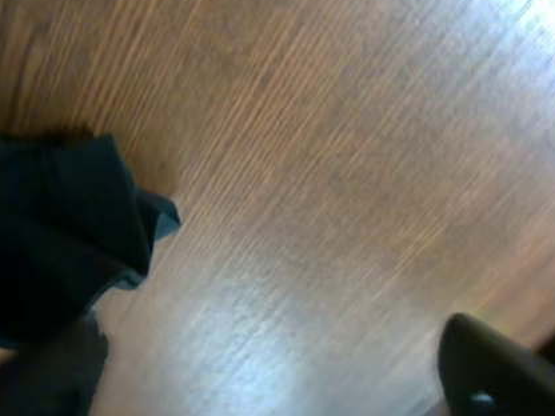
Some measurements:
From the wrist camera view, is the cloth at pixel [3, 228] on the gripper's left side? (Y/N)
Y
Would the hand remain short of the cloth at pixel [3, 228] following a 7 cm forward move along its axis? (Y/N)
N
